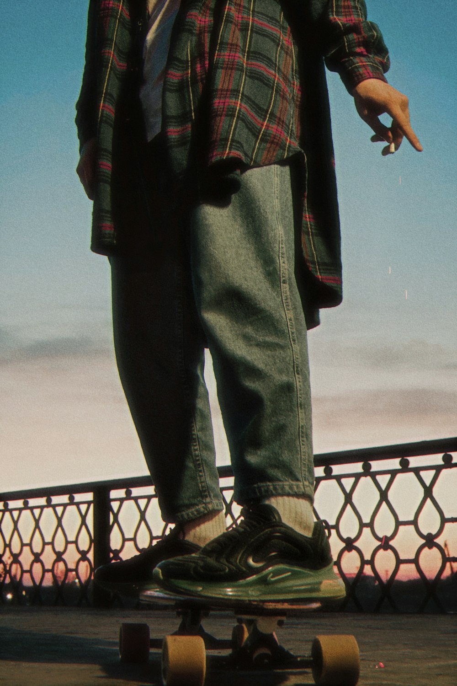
Question: The shoe sole near [264, 586] and the shirt cuff near [359, 72]: which one is nearer to the camera?
A) the shoe sole
B) the shirt cuff
Answer: A

Question: the depth at the sneaker near [257, 563]?
A) 4.4 m
B) 1.6 m
C) 2.7 m
D) 7.1 m
Answer: B

Question: The shoe sole near [264, 586] — real length?
A) 0.2 m
B) 0.1 m
C) 0.5 m
D) 0.3 m
Answer: D

Question: Compute the real length of the sneaker near [257, 563]. No need to be exact.
Answer: 0.3 m.

